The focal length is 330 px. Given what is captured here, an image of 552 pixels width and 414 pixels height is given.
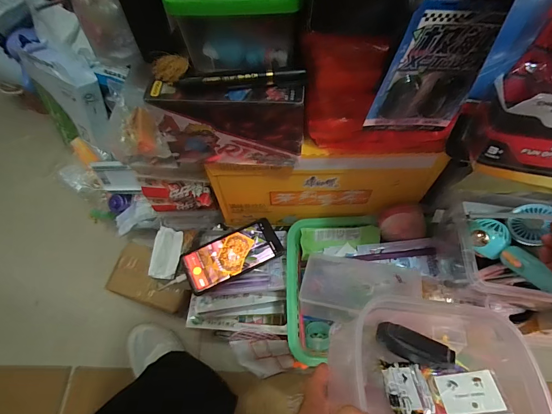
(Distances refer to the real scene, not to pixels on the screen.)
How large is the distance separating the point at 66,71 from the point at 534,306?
3.287 feet

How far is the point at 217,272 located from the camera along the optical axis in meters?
0.531

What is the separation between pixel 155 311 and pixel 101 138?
426 mm

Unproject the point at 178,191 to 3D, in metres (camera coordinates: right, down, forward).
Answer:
(-0.164, -0.025, 0.549)

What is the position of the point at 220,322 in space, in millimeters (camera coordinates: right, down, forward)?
(-113, 232, 659)

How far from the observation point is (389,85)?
0.282 meters

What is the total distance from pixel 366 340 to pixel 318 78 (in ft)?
0.991

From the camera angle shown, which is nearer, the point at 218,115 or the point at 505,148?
the point at 505,148

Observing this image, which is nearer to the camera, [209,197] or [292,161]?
[292,161]

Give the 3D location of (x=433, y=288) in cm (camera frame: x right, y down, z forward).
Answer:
(25.9, 13.4, 53.7)

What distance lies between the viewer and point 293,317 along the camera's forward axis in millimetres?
501

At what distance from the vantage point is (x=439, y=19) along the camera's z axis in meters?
0.235

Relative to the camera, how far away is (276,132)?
0.363 meters

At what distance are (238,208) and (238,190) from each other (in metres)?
0.050

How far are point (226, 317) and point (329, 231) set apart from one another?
0.278 m

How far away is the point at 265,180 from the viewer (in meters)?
0.487

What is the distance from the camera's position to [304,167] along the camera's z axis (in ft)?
1.473

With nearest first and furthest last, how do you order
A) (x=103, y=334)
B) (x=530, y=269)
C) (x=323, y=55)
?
(x=323, y=55) < (x=530, y=269) < (x=103, y=334)

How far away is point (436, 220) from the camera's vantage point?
540 mm

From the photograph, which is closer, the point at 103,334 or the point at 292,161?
the point at 292,161

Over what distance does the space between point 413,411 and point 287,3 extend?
0.414 m

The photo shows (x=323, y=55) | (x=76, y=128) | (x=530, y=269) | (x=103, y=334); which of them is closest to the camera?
(x=323, y=55)

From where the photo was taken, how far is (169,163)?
45.7cm
